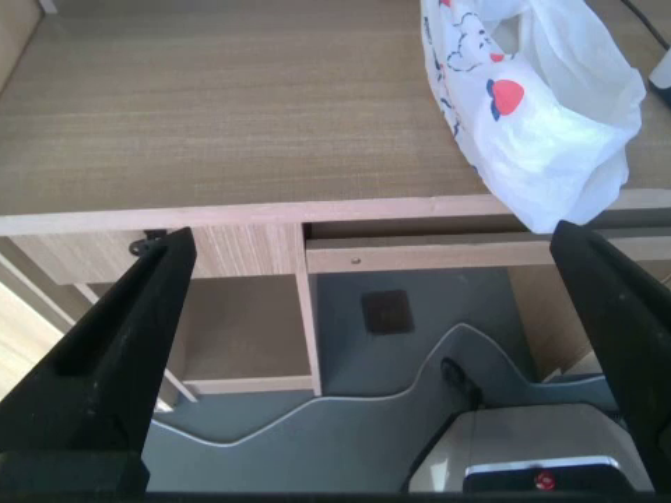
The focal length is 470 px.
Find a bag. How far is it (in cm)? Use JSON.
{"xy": [538, 88], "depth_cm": 32.0}
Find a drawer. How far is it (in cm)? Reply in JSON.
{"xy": [242, 250], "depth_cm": 49.2}
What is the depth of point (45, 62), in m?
0.52
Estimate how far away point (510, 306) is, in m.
1.12
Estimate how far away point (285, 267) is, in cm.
52.6
